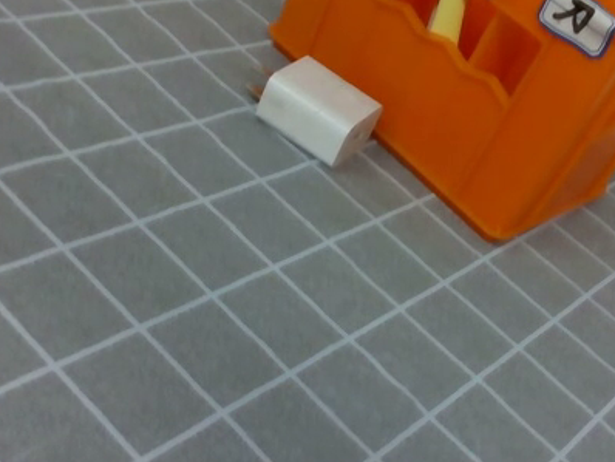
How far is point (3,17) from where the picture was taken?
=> Depth: 0.463 m.
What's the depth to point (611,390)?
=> Depth: 0.428 m.
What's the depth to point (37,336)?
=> Close to 0.330 m.
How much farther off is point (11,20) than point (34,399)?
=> 0.153 m farther.
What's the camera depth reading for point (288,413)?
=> Estimated at 0.345 m.
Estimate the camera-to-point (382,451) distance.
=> Maybe 0.347 m.
